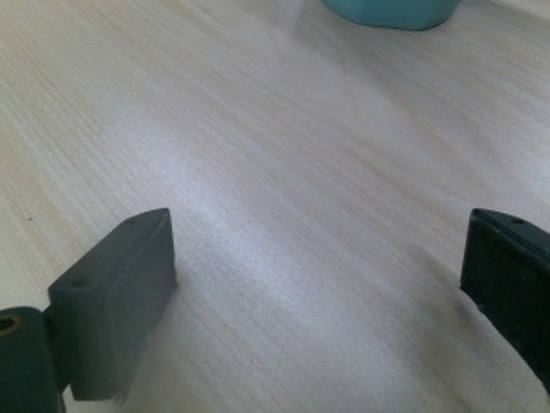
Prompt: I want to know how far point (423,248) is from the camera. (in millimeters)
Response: Estimated at 111 mm.

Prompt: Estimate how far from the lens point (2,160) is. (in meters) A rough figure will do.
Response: It's about 0.12 m away.

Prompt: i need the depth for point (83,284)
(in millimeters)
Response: 61 mm from the camera.

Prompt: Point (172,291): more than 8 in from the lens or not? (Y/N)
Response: N.

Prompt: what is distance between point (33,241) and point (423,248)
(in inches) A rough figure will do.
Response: ~5 in

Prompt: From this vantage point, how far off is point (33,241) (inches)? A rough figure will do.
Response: I'd estimate 4 in.

